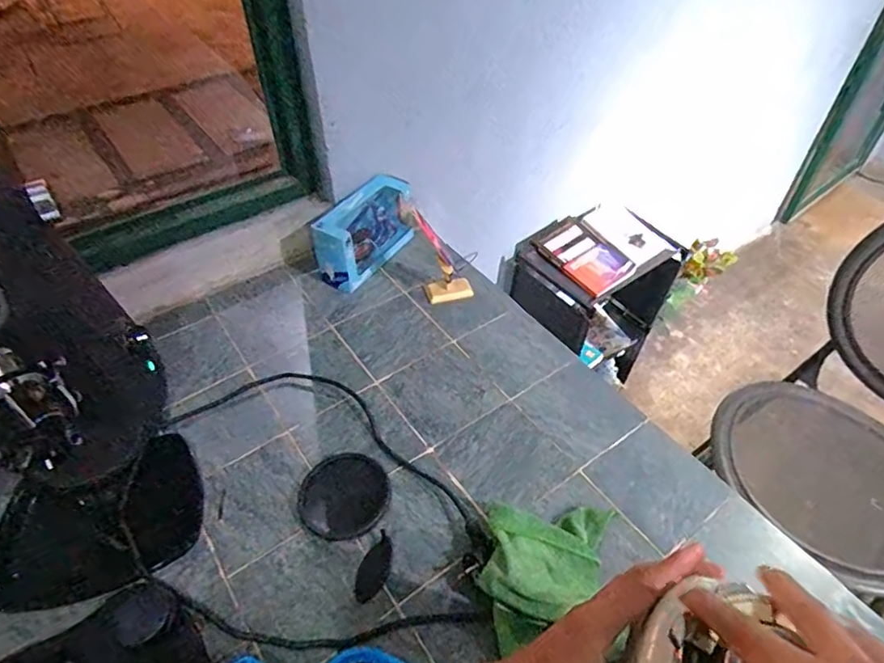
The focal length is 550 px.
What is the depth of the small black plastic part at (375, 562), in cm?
67.1
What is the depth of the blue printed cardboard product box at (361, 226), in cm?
103.4
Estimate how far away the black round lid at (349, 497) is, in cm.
72.4
